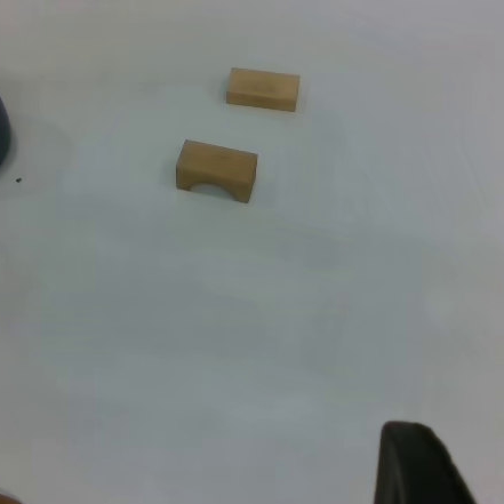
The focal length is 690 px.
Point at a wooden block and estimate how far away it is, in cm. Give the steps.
Position in the image: (204, 165)
Edges: (178, 162), (254, 179)
Size in the image = √((254 - 178)² + (179 - 162)²) = 78 px
True size ≈ 6.0 cm
Distance from the camera = focal length × true size / size in the image = 690 × 6.0 / 78 = 53.1 cm
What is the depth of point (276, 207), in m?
0.544
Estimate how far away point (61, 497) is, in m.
0.438
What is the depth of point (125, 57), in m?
0.613
